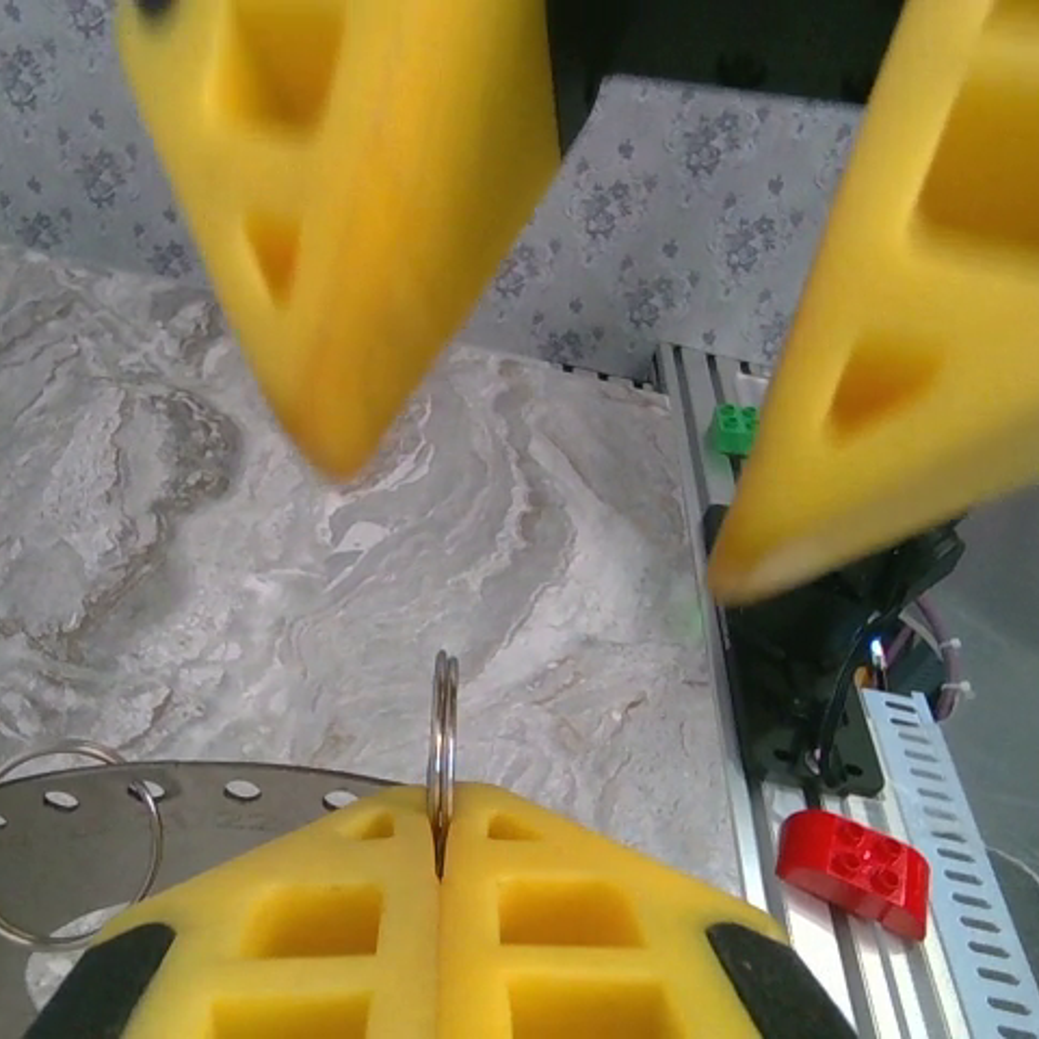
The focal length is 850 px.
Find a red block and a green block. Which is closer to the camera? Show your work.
Red block: pixel (838, 860), depth ≈ 36.9 cm
Green block: pixel (732, 423), depth ≈ 61.0 cm
Depths: 36.9 < 61.0
Closer: red block
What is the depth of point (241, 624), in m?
0.43
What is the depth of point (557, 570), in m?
0.50
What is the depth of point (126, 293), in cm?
62.8
